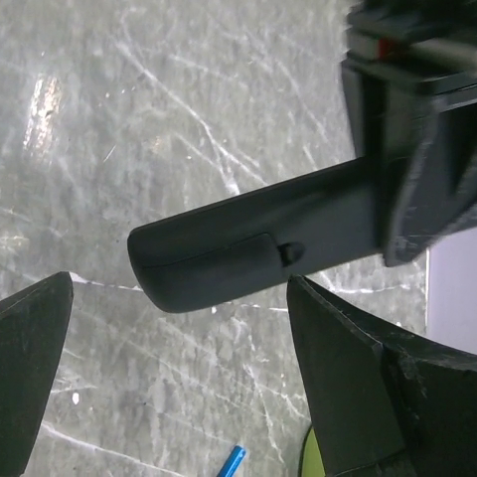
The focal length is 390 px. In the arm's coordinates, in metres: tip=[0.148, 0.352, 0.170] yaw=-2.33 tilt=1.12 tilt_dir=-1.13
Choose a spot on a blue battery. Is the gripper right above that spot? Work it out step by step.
Blue battery: at (238, 454)
Spot straight below the gripper: (153, 284)
Offset right in the picture: about 0.179 m
Offset up in the picture: about -0.161 m
Picture right, in the arm's axes = (cos(yaw), sin(yaw)) = (cos(-2.33), sin(-2.33)) = (-0.688, -0.725)
Picture up, in the arm's axes = (-sin(yaw), cos(yaw)) = (0.725, -0.688)
Move = offset right * picture right + offset up * picture up = 0.179 * (-0.688, -0.725) + (-0.161) * (0.725, -0.688) = (-0.240, -0.019) m
Target = tip + move = (0.148, 0.352) + (-0.240, -0.019) = (-0.092, 0.333) m
Distance to move = sqrt((-0.240)^2 + (-0.019)^2) = 0.241 m
Lined up (within 0.02 m)? 0.241 >= 0.02, so no
